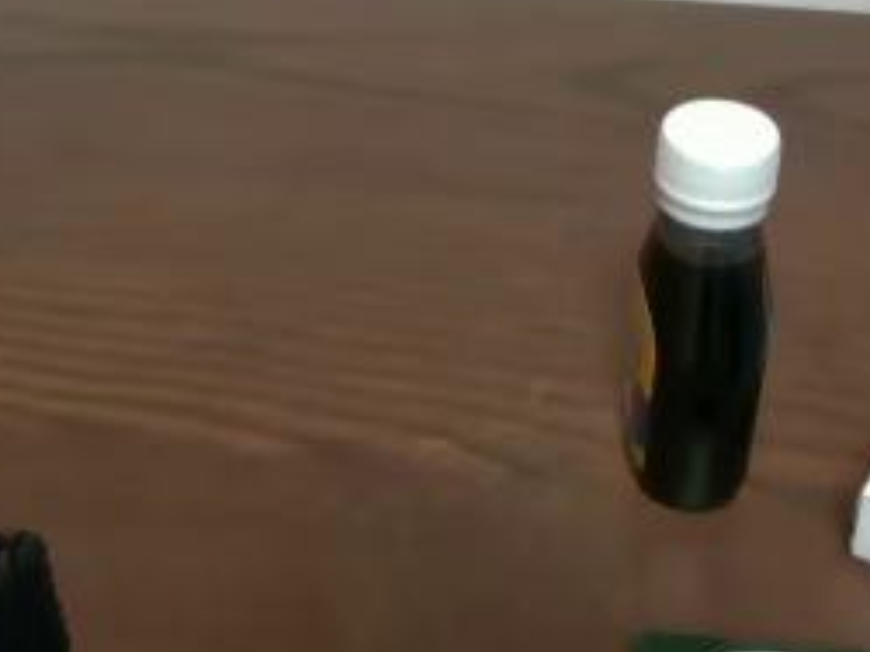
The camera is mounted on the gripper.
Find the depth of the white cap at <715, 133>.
0.269 meters
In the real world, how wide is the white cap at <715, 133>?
0.029 meters
